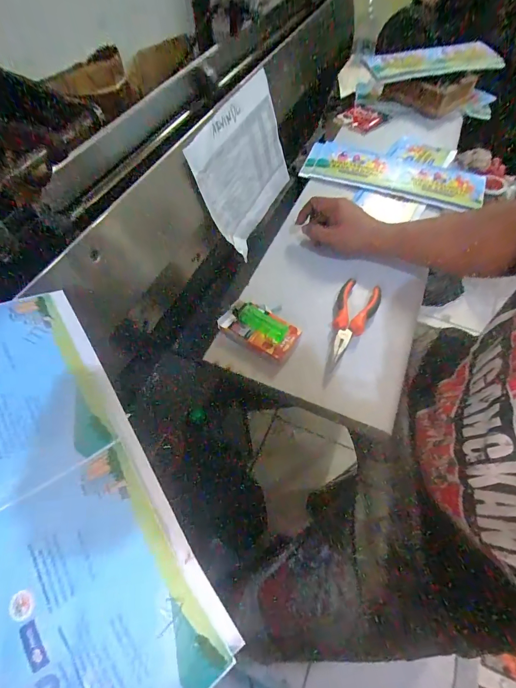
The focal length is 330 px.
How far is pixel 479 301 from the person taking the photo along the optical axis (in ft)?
4.042

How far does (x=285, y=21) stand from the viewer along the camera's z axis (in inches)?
28.47

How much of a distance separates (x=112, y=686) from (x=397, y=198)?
2.287 ft

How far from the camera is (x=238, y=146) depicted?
0.575 m

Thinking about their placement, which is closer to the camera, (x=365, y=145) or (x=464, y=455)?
(x=464, y=455)

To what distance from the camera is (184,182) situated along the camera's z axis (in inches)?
19.31

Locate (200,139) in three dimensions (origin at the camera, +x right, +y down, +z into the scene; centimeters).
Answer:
(-8.3, -29.6, 48.3)

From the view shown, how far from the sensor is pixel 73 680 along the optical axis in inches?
7.00

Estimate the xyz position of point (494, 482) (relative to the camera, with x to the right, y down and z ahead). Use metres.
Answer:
(0.207, 0.121, 0.292)

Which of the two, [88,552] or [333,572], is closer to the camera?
[88,552]

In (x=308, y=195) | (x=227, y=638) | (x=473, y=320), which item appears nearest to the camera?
(x=227, y=638)

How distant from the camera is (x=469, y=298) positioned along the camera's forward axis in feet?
4.053

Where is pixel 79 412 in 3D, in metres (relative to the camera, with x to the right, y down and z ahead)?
(-0.130, 0.050, 0.243)

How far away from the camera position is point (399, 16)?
1.341 metres

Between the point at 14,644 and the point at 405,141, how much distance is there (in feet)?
2.968

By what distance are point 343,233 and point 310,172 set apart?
0.691 ft

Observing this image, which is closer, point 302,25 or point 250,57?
point 250,57

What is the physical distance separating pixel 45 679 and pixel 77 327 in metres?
0.222

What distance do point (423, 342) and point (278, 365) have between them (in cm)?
27.8

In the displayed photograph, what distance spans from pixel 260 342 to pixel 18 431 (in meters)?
0.264

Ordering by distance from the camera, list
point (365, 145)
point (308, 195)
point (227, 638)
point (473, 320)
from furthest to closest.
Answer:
point (473, 320)
point (365, 145)
point (308, 195)
point (227, 638)

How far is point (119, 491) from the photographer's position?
0.712 feet

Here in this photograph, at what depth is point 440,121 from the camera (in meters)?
0.765
